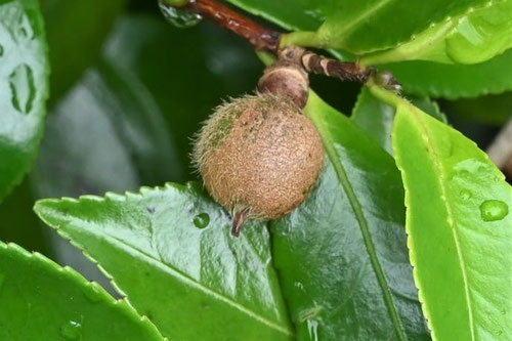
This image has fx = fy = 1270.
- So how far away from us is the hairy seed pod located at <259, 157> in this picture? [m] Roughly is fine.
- 0.19 meters
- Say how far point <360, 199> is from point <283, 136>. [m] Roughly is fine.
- 0.02 meters
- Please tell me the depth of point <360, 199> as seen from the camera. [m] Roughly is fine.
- 0.20 meters
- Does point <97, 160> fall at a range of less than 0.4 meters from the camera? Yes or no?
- yes
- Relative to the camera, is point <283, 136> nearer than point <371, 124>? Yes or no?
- yes
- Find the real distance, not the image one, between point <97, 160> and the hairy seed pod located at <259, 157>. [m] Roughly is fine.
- 0.10 meters
